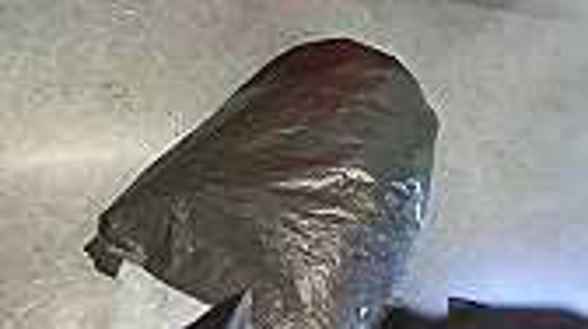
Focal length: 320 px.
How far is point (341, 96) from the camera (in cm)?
27.9
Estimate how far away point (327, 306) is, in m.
0.188
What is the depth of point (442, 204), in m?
0.602
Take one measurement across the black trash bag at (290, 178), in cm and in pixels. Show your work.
Physical span ≈ 20.1 cm
Edges: (182, 140), (416, 224)
Span in the image = √((416 − 182)² + (224 − 140)²) = 249 px
